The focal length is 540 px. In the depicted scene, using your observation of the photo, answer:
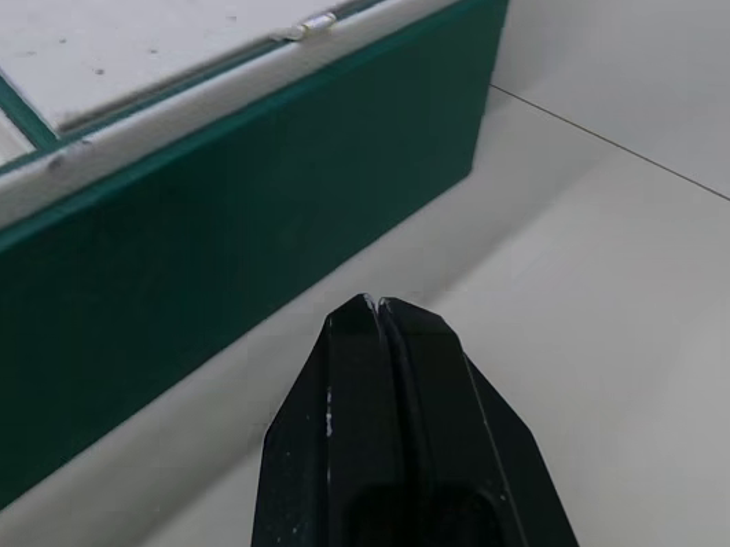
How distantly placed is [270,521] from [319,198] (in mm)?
73

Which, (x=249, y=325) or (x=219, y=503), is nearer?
(x=219, y=503)

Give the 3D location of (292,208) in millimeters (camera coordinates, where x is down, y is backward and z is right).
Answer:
(-14, -112, -15)

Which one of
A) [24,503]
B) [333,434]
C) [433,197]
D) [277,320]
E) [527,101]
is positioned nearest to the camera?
[333,434]

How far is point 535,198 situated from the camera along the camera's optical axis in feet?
0.524

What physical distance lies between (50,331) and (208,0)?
2.80 inches

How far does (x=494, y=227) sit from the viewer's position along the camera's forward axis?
153 mm

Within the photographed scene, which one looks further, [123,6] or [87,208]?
[123,6]

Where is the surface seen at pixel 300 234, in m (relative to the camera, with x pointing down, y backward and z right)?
(-0.009, -0.120, -0.015)

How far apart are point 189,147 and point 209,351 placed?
5.3 centimetres

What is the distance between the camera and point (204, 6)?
10.5 centimetres

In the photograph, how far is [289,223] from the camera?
11.5 centimetres

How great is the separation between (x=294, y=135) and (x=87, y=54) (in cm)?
4.0

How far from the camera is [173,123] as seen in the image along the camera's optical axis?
8.5 cm

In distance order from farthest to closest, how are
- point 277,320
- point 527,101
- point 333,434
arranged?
1. point 527,101
2. point 277,320
3. point 333,434

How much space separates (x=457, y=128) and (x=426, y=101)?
2.0 centimetres

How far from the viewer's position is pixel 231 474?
108 millimetres

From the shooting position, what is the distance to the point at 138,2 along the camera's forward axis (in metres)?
0.107

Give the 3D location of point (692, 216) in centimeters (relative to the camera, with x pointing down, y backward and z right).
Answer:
(-1.6, -15.5, 9.2)

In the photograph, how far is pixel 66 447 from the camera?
0.104 m

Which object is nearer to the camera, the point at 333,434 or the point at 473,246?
the point at 333,434

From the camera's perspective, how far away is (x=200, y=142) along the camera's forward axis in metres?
0.087

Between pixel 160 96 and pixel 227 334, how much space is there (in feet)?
0.187
